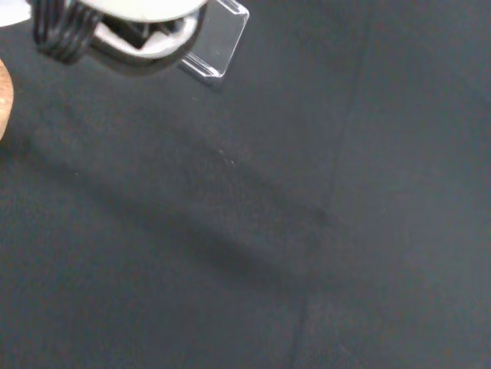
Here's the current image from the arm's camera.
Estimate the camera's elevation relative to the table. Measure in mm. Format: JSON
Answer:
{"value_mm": 291}
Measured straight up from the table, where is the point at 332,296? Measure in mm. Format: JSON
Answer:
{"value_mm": 0}
